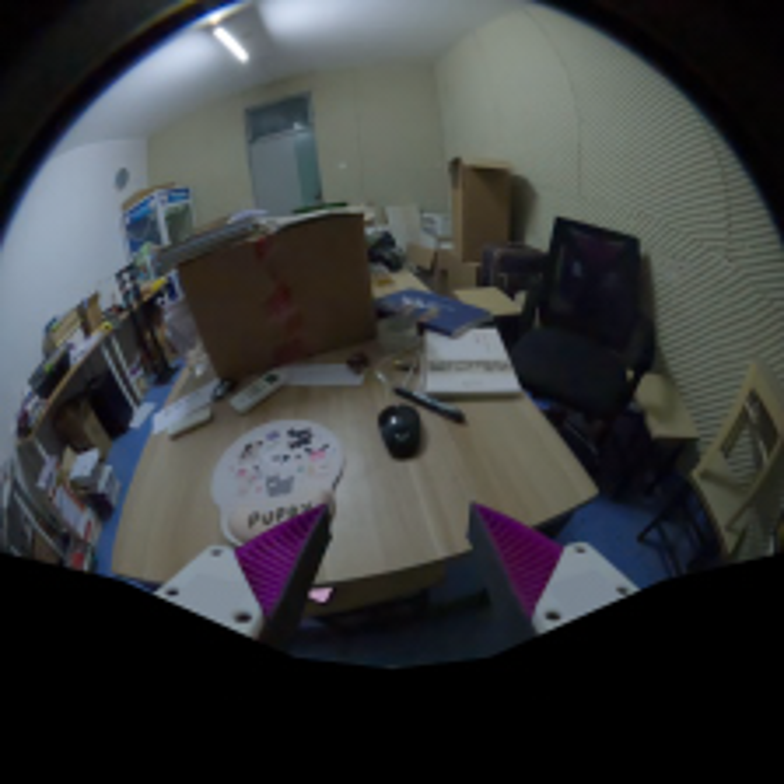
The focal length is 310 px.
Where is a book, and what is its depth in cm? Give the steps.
Pixel: (474, 362)
Edges: (425, 362), (509, 362)
Apparent size = 509 - 425 = 84 px
Physical size ≈ 17.4 cm
Distance from the camera = focal length * physical size / apparent size = 310 * 17.4 / 84 = 64.2 cm
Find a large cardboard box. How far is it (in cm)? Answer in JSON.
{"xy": [295, 292], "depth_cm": 61.5}
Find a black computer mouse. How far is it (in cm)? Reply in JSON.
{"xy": [400, 428], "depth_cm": 45.2}
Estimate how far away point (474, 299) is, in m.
1.653
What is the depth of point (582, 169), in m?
1.128
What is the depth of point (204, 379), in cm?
70.8
